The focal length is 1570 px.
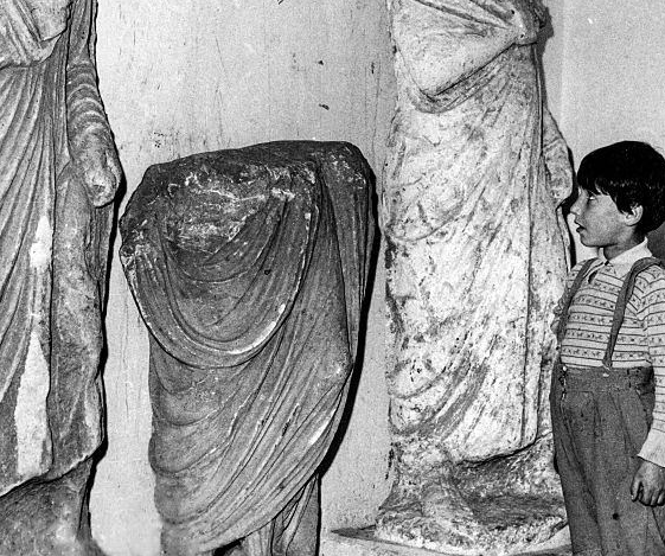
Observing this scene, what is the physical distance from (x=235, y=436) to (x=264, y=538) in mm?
333

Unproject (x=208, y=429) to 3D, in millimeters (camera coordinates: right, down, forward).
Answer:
(-356, 434, 4481)

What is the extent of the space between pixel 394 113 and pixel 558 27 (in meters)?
1.45

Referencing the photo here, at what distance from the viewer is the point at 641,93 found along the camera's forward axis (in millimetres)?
6465

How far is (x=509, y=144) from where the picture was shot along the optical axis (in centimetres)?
525

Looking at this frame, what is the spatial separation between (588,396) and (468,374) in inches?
60.2

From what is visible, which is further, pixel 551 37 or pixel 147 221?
pixel 551 37

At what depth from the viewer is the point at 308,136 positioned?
18.1 ft

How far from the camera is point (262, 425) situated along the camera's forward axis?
14.8ft

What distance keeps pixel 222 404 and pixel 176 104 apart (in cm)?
110

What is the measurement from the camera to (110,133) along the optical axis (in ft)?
14.2

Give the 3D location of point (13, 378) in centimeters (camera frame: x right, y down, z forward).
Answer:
(-82, 26, 401)

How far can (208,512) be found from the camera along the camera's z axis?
4.50 m

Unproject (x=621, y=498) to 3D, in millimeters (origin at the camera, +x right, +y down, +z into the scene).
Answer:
(682, 520, 3728)

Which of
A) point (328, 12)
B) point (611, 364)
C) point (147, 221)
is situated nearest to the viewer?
point (611, 364)

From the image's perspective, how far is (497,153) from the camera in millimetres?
5231

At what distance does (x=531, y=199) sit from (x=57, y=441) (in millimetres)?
1918

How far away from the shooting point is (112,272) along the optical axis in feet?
16.0

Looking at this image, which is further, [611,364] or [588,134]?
[588,134]

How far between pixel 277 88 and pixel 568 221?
163 cm

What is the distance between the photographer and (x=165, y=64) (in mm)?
4997

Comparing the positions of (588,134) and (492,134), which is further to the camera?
(588,134)

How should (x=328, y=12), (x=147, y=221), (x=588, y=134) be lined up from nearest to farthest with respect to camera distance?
(x=147, y=221)
(x=328, y=12)
(x=588, y=134)
